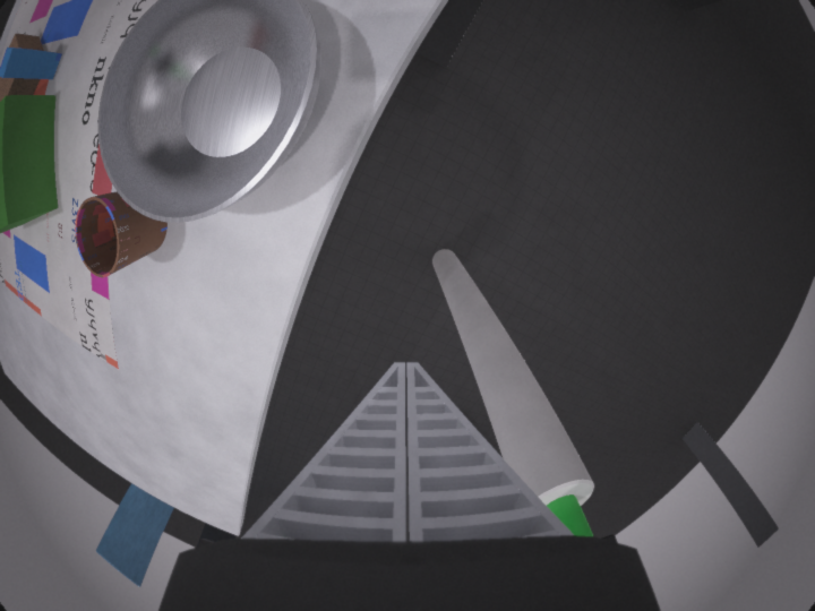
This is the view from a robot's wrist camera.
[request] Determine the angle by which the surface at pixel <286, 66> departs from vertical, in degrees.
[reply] approximately 57°
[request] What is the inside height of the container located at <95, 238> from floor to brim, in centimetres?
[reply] approximately 3.9 centimeters
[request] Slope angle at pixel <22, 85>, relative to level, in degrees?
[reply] approximately 90°
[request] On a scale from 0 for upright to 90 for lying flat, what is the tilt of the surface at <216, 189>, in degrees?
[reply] approximately 42°
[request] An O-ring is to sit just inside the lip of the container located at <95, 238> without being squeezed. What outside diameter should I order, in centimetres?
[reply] approximately 4.4 centimeters
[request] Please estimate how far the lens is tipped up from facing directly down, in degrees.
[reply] approximately 24°
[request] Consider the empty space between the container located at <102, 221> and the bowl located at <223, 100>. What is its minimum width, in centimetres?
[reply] approximately 1.1 centimeters
